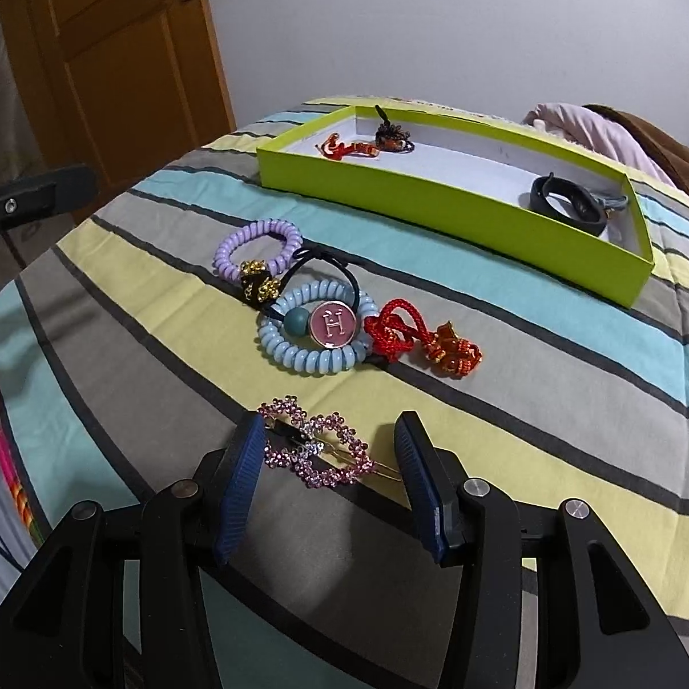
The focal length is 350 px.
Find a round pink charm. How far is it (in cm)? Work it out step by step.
Location: (334, 324)
Endpoints: (329, 300), (336, 347)
Apparent span = √((336 − 329)² + (347 − 300)²) = 48 px
Real span ≈ 2.0 cm
Distance from the camera = focal length × real span / apparent span = 350 × 2.0 / 48 = 14.6 cm
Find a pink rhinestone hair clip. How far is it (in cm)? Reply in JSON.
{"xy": [286, 417], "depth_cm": 12.6}
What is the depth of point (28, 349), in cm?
17.4
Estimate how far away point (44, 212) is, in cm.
9.6
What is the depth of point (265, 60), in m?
1.038
